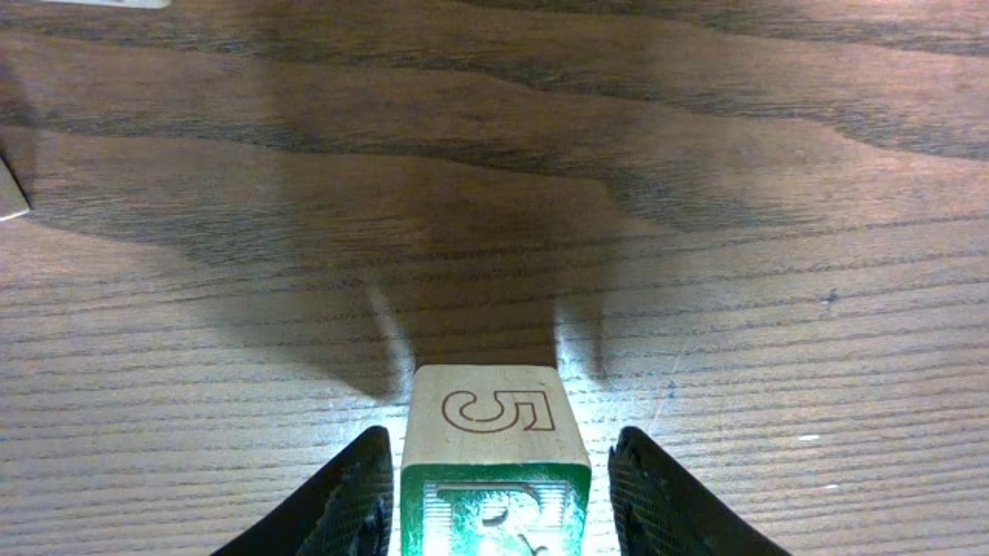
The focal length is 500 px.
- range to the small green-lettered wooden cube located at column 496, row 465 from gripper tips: 2 cm.
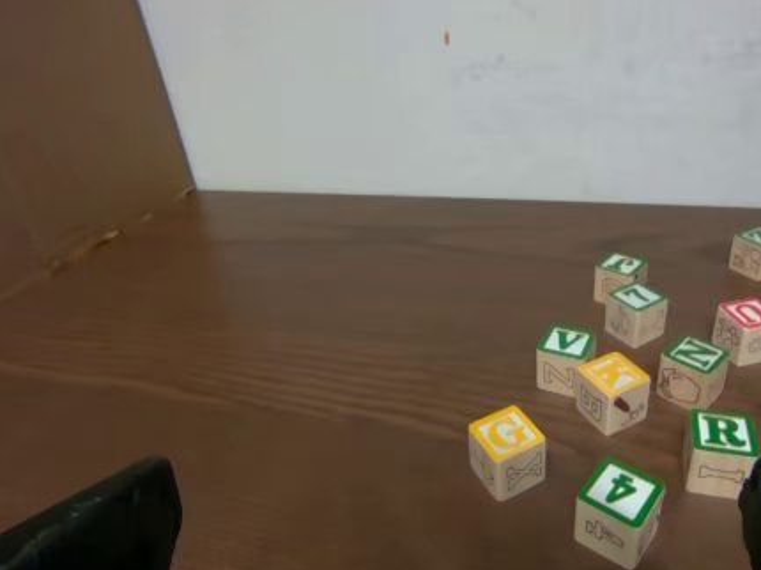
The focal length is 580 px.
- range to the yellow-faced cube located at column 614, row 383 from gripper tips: 24 cm.
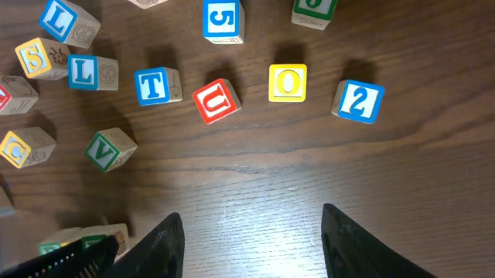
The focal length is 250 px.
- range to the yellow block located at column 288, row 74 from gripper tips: 14 cm.
